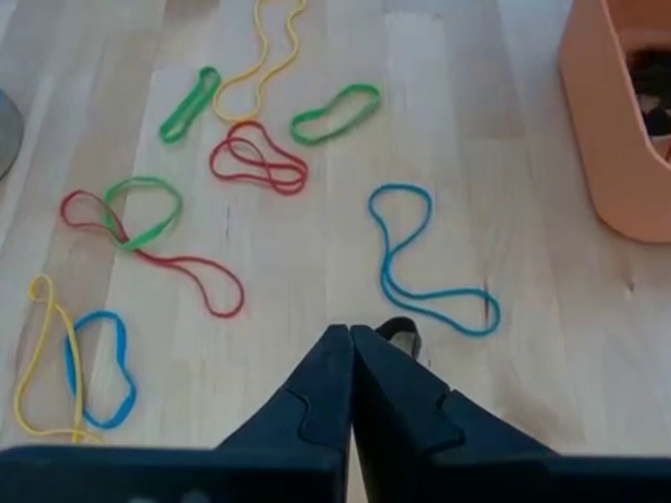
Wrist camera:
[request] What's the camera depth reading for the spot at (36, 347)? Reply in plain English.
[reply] Seen from the camera, the spot at (36, 347) lies at a depth of 28.2 centimeters.
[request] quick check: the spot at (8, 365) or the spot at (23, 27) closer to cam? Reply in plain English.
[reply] Of the spot at (23, 27) and the spot at (8, 365), the one nearer the lens is the spot at (8, 365).
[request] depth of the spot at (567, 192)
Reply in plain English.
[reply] Relative to the camera, the spot at (567, 192) sits at a depth of 34.1 centimeters.
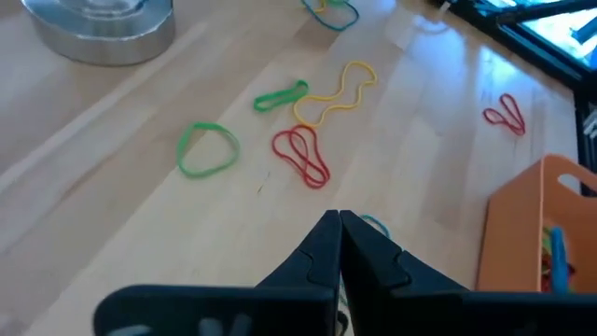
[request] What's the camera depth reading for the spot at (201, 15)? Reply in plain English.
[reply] Seen from the camera, the spot at (201, 15) lies at a depth of 35.9 centimeters.
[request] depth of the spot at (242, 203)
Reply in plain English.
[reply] Relative to the camera, the spot at (242, 203) sits at a depth of 27.3 centimeters.
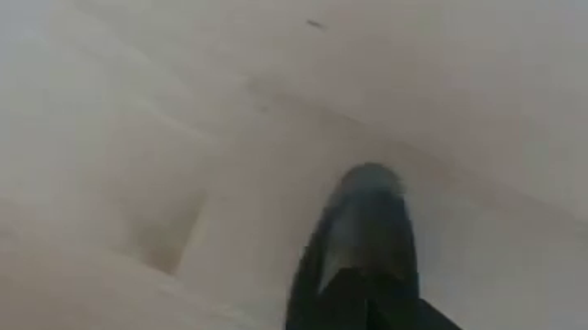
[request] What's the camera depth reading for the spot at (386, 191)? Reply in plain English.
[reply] Seen from the camera, the spot at (386, 191) lies at a depth of 10.7 centimeters.
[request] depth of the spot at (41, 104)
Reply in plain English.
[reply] Relative to the camera, the spot at (41, 104) sits at a depth of 11.2 centimeters.
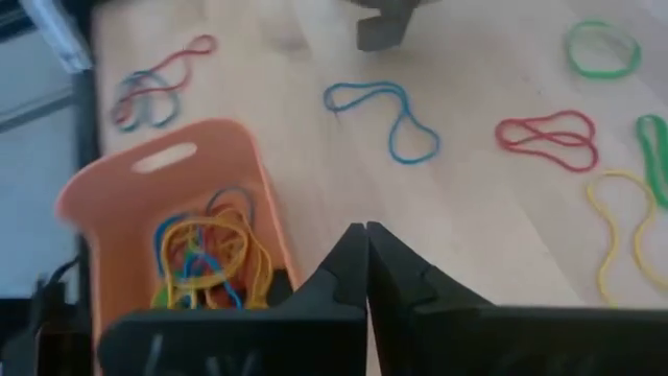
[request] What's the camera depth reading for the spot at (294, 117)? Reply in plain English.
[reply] Seen from the camera, the spot at (294, 117) lies at a depth of 31.6 centimeters.
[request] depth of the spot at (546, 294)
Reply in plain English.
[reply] Relative to the camera, the spot at (546, 294) sits at a depth of 22.7 centimeters.
